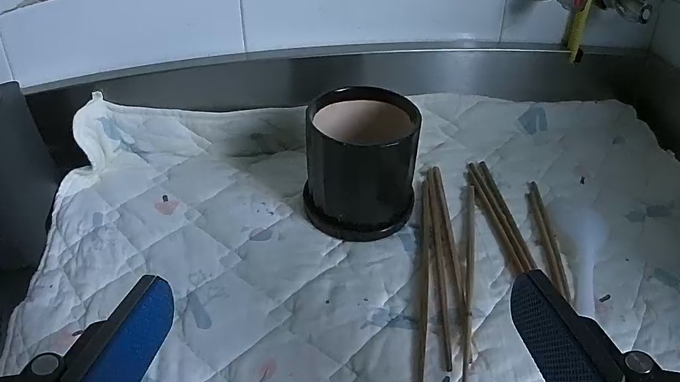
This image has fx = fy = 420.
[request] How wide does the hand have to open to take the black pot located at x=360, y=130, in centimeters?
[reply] Approx. 9.8cm
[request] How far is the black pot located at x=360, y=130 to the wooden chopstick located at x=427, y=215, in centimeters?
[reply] Approx. 11.0cm
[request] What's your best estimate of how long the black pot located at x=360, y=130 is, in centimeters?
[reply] Approx. 15.3cm
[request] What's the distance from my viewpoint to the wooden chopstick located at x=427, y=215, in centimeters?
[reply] Approx. 41.8cm
